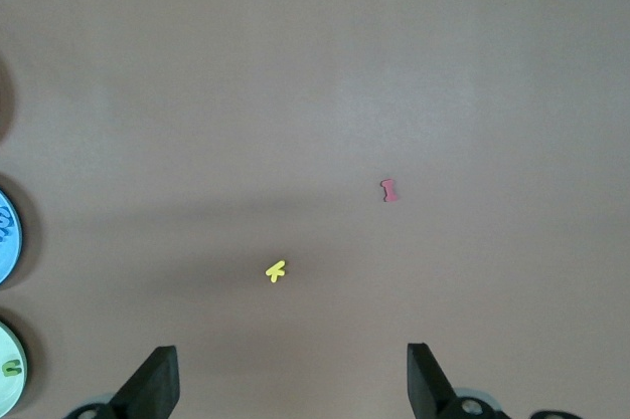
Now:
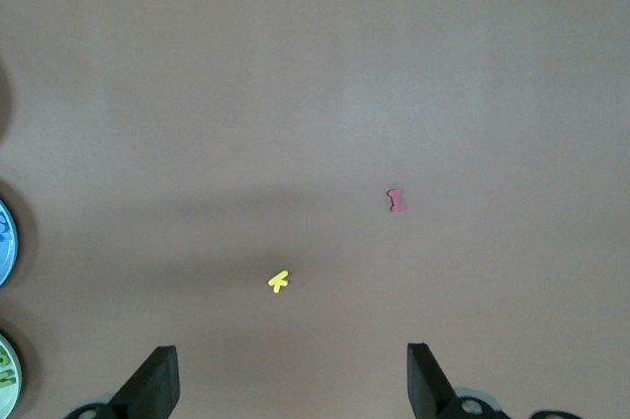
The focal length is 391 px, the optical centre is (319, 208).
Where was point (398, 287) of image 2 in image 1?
[392, 277]
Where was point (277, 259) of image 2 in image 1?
[273, 249]
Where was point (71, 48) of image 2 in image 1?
[72, 47]
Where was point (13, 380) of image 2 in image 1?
[19, 370]
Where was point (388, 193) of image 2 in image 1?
[382, 184]
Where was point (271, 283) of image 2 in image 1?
[268, 273]
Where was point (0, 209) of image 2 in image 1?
[5, 204]
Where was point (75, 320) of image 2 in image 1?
[78, 312]
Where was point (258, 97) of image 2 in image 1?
[253, 92]
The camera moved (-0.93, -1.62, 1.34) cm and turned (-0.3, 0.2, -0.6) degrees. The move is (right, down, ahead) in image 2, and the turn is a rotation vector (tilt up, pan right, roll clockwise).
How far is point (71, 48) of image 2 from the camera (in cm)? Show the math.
Same point in image 1: (72, 47)
Lens distortion: small
Corrected for the turn = (72, 47) rotated by (0.3, -0.2, 0.6) degrees = (71, 42)
Shift in y = 42 - 48 = -6 px, too small to triangulate
Estimated depth ≈ 54.3 cm
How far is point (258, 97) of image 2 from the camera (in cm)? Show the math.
Same point in image 1: (253, 92)
Lens distortion: small
Corrected for the turn = (253, 92) rotated by (0.3, -0.2, 0.6) degrees = (253, 89)
Shift in y = 89 - 97 = -8 px, too small to triangulate
Estimated depth ≈ 54.6 cm
